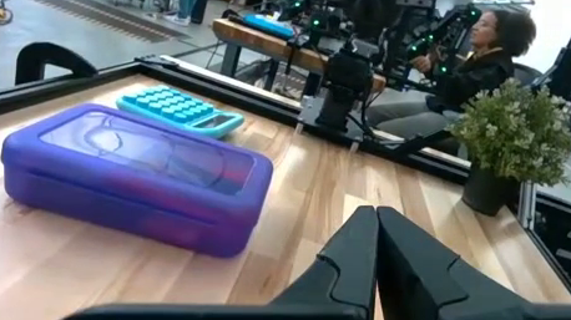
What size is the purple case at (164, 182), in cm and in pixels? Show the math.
True size ≈ 21.6 cm
Endpoints: (6, 139), (261, 209)
Apparent size = √((261 - 6)² + (209 - 139)²) = 264 px
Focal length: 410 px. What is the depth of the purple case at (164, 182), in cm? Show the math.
Depth = focal length × true size / apparent size = 410 × 21.6 / 264 = 33.5 cm
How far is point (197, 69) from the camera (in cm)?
86.3
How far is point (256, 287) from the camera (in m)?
0.355
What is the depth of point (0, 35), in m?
3.117
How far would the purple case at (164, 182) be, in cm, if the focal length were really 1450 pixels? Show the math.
Depth = focal length × true size / apparent size = 1450 × 21.6 / 264 = 118.6 cm
